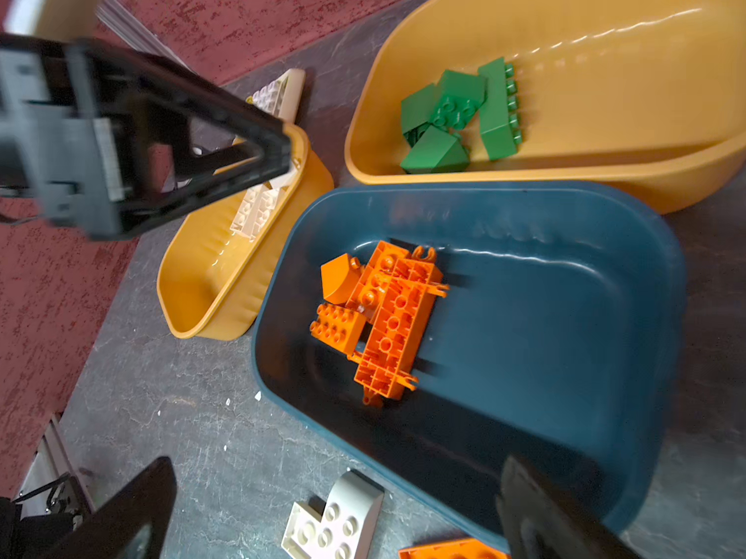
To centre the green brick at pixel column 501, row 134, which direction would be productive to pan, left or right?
Right.
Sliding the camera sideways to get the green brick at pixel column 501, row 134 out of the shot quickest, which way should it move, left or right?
Left.
